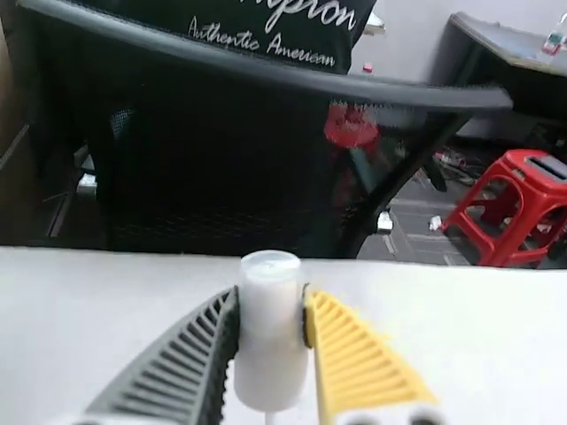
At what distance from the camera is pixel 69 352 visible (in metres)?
0.301

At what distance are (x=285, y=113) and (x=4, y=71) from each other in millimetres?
1208

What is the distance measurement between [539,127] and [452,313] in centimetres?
220.8

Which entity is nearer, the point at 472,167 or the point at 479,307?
the point at 479,307

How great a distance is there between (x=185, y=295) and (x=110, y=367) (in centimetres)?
8.8

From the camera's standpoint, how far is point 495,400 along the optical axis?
1.179 feet

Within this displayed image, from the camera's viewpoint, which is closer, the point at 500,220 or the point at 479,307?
the point at 479,307

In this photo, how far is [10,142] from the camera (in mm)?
1349

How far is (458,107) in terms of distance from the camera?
1.293 feet

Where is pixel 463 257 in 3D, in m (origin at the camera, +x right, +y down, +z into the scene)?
(0.731, 0.178, 1.632)

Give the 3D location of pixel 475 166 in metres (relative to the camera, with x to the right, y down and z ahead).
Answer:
(1.064, -0.259, 2.233)

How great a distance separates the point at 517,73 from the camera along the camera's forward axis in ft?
6.519

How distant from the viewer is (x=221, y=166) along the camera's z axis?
0.571 metres

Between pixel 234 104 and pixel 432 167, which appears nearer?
pixel 234 104

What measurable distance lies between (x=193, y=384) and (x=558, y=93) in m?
2.518

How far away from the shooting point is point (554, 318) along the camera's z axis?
17.79 inches

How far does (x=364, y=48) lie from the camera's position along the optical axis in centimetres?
207.2

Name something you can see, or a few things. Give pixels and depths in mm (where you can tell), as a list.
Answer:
- black mesh chair (222, 150)
- red stool (523, 213): 1458 mm
